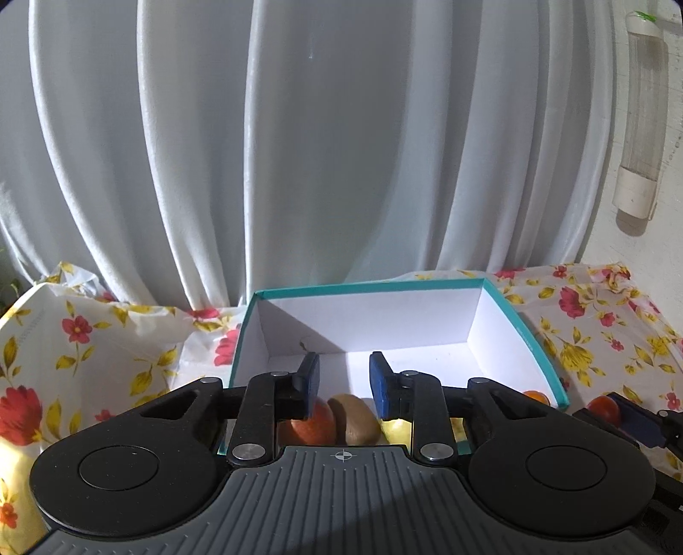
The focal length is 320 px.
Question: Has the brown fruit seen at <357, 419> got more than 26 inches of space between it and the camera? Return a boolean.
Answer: False

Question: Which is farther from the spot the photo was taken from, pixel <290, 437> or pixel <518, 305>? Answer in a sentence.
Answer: Pixel <518, 305> is further away.

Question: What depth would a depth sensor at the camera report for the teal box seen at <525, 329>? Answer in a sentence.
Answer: Its depth is about 11.4 inches.

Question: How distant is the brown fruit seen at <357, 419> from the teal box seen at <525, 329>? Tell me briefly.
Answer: About 7.7 inches apart.

